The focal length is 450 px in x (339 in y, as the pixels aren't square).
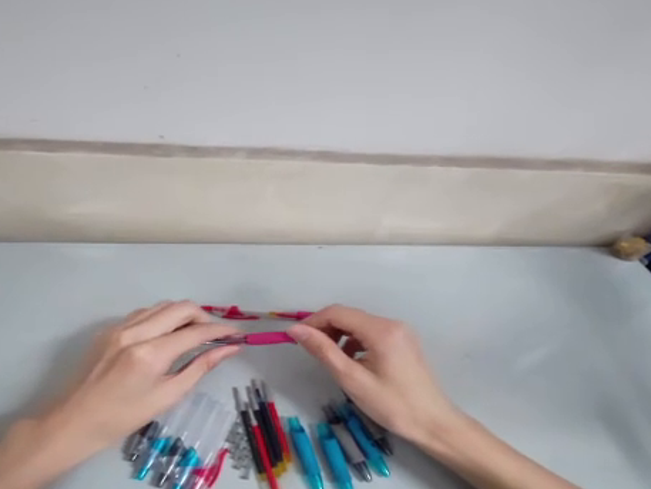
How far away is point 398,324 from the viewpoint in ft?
0.980

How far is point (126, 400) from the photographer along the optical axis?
0.248m

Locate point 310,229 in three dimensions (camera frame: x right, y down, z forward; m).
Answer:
(-0.018, -0.021, 0.479)

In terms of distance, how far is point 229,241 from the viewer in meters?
0.469

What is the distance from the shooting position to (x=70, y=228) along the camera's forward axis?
0.424 m

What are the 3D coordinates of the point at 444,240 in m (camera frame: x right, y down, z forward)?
(0.126, -0.004, 0.518)

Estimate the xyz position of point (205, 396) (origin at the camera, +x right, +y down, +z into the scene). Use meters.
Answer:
(-0.092, 0.155, 0.324)

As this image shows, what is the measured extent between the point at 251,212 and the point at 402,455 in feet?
1.004

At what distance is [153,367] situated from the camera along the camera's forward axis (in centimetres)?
25.3

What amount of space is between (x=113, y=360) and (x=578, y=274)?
46.6cm

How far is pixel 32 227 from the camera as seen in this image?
417 mm

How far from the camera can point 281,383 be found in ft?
1.127

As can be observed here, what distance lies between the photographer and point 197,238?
45.8cm

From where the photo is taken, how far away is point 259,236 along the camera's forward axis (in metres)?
0.472
